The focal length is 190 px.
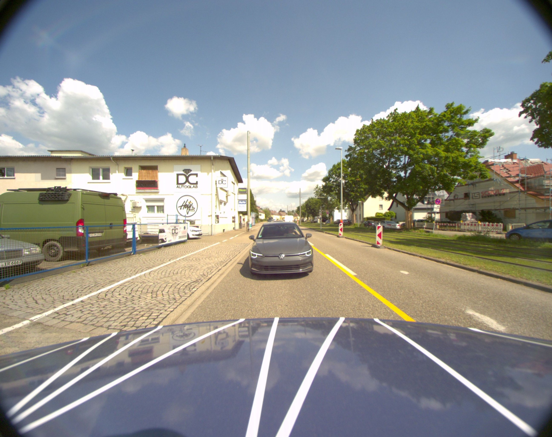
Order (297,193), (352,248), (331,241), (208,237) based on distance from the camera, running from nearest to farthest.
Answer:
(352,248), (331,241), (208,237), (297,193)

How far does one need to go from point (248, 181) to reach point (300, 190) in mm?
30866

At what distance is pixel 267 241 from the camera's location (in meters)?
7.01

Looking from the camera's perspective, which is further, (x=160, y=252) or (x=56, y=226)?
(x=160, y=252)

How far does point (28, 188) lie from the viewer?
17950 mm

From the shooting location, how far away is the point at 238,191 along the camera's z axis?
93.7 ft

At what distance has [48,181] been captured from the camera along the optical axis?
1794 cm

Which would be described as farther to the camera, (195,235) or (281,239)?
(195,235)

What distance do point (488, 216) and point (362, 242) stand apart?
82.2 feet

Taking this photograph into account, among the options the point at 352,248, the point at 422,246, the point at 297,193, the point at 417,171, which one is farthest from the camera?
the point at 297,193

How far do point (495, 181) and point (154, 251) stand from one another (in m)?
39.6

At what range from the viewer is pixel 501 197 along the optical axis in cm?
2451

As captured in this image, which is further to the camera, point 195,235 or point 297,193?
point 297,193

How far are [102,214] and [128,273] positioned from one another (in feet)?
11.1

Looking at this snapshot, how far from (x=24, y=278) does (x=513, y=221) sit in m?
40.3

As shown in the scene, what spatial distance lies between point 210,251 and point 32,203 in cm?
642

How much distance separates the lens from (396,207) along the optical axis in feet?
156

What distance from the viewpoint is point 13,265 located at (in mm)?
4369

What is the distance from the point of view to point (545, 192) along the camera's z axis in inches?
875

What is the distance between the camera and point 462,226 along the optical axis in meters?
24.1

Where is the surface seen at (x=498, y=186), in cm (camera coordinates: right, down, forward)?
(2924, -454, 2566)

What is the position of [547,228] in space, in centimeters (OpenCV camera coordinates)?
(1564, 43, 1120)

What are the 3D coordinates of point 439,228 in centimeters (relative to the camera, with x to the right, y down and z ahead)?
(2305, 114, 2746)
